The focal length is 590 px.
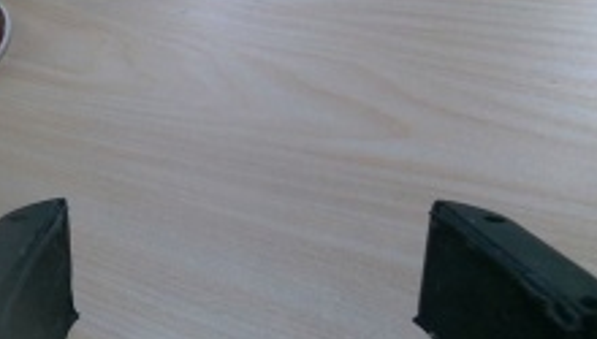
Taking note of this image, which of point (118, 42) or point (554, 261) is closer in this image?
point (554, 261)

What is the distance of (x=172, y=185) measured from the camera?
0.626 feet

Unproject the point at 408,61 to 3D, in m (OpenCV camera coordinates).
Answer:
(0.038, -0.039, 0.227)

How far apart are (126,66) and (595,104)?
166 mm

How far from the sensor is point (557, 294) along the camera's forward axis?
78 mm

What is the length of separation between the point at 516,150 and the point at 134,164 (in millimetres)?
123

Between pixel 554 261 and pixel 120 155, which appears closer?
pixel 554 261

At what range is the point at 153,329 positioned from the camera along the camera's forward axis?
15.7 cm

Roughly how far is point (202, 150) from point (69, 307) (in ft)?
0.342

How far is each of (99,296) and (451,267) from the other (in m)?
0.107

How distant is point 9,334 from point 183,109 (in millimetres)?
153

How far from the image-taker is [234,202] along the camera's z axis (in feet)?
0.610

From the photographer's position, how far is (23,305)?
0.071 m

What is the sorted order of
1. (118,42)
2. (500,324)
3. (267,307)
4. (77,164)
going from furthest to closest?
1. (118,42)
2. (77,164)
3. (267,307)
4. (500,324)

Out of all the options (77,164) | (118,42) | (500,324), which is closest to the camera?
(500,324)

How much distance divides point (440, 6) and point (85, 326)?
181 mm

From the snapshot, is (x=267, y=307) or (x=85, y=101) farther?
(x=85, y=101)

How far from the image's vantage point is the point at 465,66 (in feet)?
0.735

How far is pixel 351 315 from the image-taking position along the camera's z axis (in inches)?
6.32

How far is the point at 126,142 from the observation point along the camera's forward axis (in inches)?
8.04

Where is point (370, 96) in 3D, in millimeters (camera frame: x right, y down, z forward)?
(24, -25, 215)

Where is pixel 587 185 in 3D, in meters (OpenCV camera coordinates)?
(0.082, 0.005, 0.188)

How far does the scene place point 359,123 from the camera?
8.15 inches
